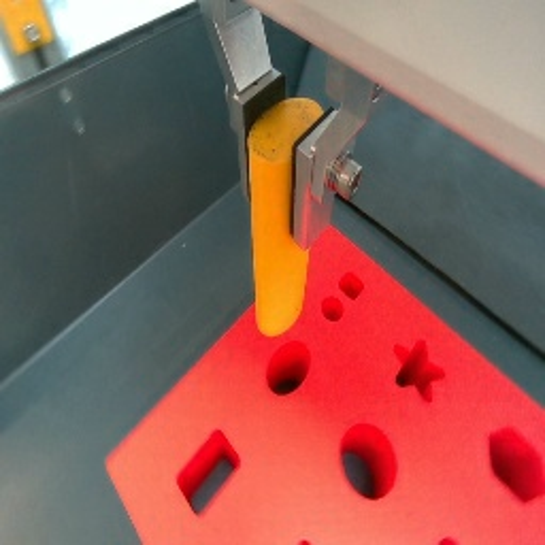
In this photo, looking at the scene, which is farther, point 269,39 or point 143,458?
point 269,39

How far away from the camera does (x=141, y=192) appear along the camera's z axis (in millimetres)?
324

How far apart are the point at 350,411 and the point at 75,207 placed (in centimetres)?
25.6

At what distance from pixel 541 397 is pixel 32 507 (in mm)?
410

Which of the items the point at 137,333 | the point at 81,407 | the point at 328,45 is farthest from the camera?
the point at 137,333

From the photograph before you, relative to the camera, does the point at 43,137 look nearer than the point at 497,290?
Yes

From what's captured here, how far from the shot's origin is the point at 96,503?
241mm

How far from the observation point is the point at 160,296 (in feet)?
1.077

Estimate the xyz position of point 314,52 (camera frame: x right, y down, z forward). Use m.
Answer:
(0.058, -0.201, 0.402)

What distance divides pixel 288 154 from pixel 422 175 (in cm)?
27.4

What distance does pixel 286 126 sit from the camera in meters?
0.129

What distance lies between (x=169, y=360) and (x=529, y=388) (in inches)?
12.39

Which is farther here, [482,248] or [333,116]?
[482,248]

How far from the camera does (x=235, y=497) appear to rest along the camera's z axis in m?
0.200

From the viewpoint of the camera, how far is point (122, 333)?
0.308 metres

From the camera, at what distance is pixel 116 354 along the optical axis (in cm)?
29.8

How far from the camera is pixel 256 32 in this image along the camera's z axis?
0.123 meters

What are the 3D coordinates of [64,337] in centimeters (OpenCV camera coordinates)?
(-18.7, 4.5, 30.5)

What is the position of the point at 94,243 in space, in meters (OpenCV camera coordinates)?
(-0.159, -0.020, 0.306)

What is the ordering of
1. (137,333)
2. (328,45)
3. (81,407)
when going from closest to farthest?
(328,45)
(81,407)
(137,333)

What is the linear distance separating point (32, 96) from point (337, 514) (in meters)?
0.300

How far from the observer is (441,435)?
0.218 metres

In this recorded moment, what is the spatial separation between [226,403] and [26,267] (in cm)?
18.8
